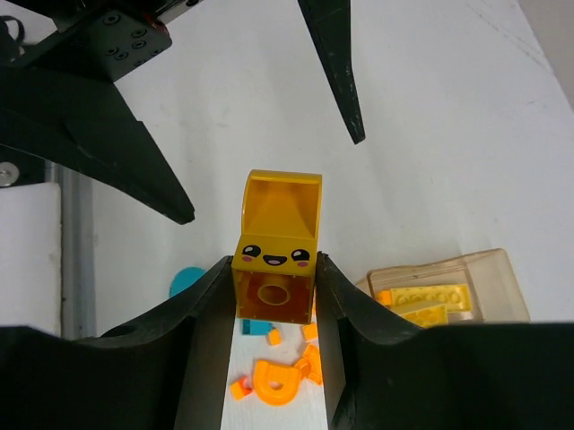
Input: With +z pointing forward from the camera, does the small yellow lego at <273, 263> have the greater z coordinate compared with the orange curved lego at <275, 381>?
Output: No
Input: Trimming the image from the top edge downward, which of the small yellow lego at <273, 263> or the orange curved lego at <275, 381> stays visible longer?
Output: The orange curved lego
